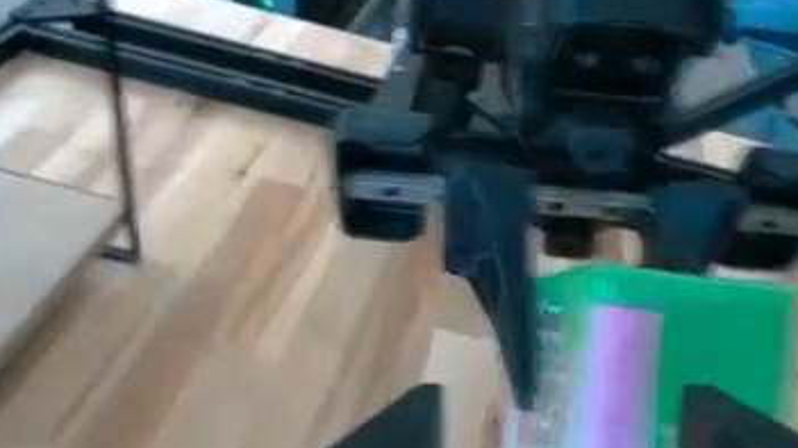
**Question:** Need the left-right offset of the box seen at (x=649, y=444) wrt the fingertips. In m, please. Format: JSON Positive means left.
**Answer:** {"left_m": -0.017}

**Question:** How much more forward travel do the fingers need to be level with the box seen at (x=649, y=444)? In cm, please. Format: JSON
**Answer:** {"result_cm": 2.6}

